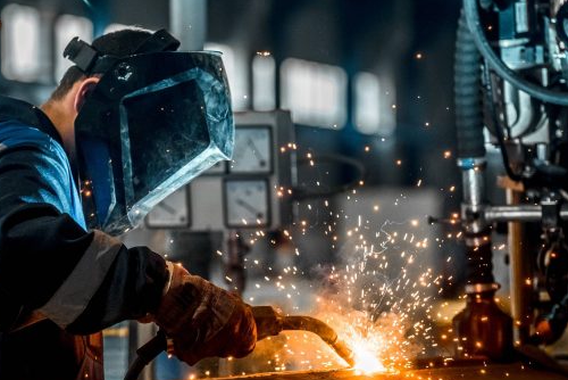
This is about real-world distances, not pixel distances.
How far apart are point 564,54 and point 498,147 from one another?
52 cm

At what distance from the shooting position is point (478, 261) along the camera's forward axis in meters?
3.55

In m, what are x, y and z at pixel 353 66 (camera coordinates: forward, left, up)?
(13.01, -0.80, 1.42)

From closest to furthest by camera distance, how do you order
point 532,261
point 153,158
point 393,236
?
1. point 153,158
2. point 532,261
3. point 393,236

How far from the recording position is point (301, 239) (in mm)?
11782

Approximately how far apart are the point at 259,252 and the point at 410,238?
5.09 ft

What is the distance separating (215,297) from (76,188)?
0.65 meters

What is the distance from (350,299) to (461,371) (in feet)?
6.13

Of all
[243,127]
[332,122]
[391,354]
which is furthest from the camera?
[332,122]

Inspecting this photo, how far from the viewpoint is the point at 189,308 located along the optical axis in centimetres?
258

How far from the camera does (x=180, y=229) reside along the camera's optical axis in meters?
7.05

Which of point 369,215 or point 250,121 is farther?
point 369,215

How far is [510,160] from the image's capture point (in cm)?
452

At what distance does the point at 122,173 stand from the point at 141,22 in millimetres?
6851

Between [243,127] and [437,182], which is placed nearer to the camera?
[243,127]

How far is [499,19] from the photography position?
4201 millimetres

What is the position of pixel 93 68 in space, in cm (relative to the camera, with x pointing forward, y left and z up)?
(316, 53, 34)

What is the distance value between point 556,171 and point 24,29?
5658mm

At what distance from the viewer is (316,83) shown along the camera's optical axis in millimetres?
12238

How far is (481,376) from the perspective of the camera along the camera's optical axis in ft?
8.85

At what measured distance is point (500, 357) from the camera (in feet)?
9.97

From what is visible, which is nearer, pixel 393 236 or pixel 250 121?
pixel 250 121

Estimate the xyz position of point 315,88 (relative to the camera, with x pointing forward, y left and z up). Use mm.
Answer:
(12175, -336, 1094)
